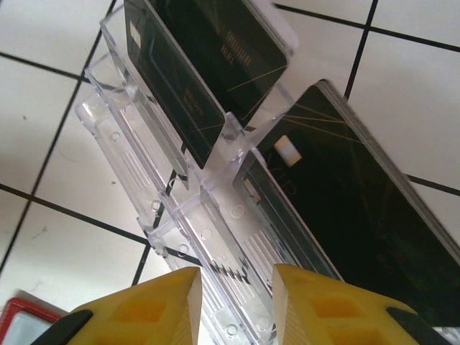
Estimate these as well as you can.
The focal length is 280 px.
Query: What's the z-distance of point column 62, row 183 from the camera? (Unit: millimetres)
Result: The depth is 212 millimetres.
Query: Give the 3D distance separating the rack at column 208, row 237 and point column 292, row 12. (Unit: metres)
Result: About 0.180 metres, straight-line.
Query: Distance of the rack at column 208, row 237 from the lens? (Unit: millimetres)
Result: It's 196 millimetres away.
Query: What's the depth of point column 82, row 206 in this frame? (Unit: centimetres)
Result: The camera is 20.8 centimetres from point column 82, row 206.
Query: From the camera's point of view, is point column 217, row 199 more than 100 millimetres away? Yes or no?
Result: yes
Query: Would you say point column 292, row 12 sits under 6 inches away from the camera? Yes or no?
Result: no
